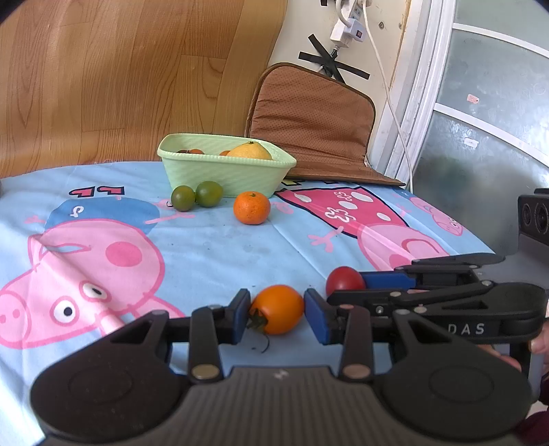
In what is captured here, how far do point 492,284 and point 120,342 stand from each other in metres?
0.194

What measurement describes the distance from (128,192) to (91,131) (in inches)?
8.96

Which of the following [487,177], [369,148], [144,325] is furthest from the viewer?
[369,148]

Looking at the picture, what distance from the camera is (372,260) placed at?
25.7 centimetres

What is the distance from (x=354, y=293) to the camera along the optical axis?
16.3 cm

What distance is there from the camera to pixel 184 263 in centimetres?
19.2

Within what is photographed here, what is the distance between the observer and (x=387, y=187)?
54.0 cm

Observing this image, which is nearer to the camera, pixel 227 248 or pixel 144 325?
pixel 144 325

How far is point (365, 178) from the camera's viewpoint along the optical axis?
509 mm

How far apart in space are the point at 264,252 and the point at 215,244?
1.76 inches

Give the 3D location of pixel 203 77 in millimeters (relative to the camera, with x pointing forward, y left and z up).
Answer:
(405, 147, 304)

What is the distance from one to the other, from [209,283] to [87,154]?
0.390 meters

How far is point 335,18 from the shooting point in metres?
0.439

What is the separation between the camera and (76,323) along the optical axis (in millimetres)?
116

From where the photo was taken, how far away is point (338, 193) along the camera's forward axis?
421 millimetres

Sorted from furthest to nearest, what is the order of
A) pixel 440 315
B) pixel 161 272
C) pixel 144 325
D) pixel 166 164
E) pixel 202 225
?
pixel 166 164
pixel 202 225
pixel 161 272
pixel 440 315
pixel 144 325

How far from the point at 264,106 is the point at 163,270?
1.439 feet

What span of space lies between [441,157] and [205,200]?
0.631m

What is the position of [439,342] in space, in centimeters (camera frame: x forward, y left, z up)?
(7.2, -5.6, -3.8)

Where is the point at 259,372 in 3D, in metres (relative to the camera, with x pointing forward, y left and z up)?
(0.059, 0.005, -0.035)

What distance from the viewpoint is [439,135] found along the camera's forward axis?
0.564m

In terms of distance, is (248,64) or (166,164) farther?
(248,64)
